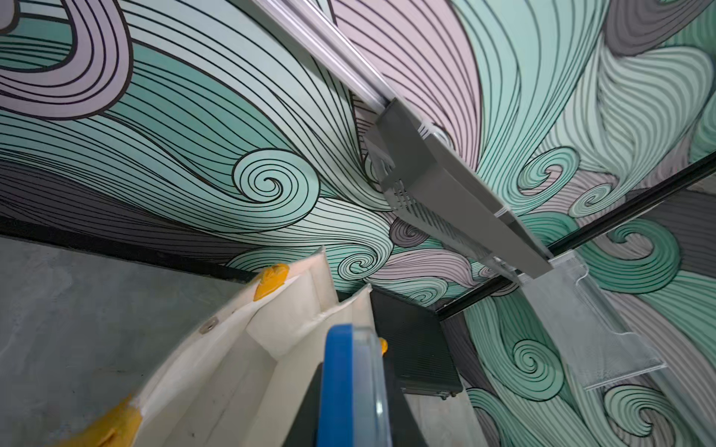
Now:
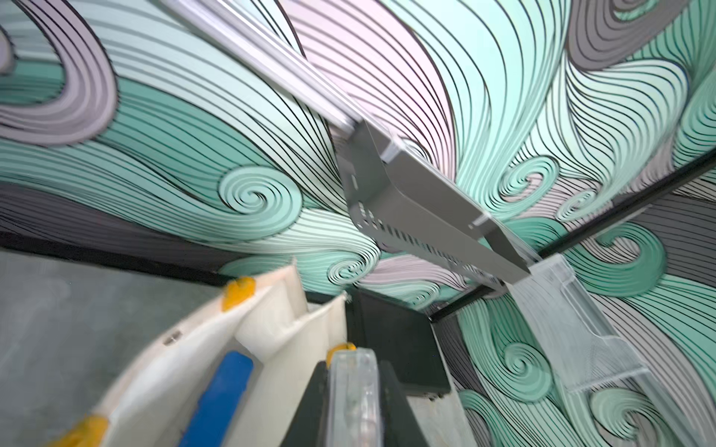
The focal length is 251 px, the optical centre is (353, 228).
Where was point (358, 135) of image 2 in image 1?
[389, 114]
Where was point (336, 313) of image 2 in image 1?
[361, 306]
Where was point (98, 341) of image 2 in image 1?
[103, 335]
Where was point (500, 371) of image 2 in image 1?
[509, 369]
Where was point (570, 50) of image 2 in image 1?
[607, 33]
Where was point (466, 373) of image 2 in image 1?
[473, 371]
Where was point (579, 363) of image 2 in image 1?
[594, 360]
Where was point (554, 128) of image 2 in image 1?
[580, 117]
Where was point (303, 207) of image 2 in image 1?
[320, 196]
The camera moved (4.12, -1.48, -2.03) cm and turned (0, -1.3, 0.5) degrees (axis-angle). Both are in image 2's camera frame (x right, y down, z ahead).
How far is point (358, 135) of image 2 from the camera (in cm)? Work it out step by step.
Same point in image 1: (389, 114)
Lens distortion: small, but non-square pixels can throw off triangulation
Depth by eye ≈ 30.2 cm
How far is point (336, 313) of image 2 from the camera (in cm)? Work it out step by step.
Same point in image 1: (361, 306)
Lens distortion: small
Corrected for the turn = (361, 306) rotated by (0, 1.3, -0.5) degrees = (367, 306)
Shift in x = 367 - 336 = 31 px
Pixels from centre = 367 - 353 = 14 px
Depth = (focal length · move right - pixels from centre · move ahead) / shift = (251 · 4.12 - 14 · (-2.03)) / 31 = (1034.12 - (-28.42)) / 31 = 1062.54 / 31 = 34.3 cm
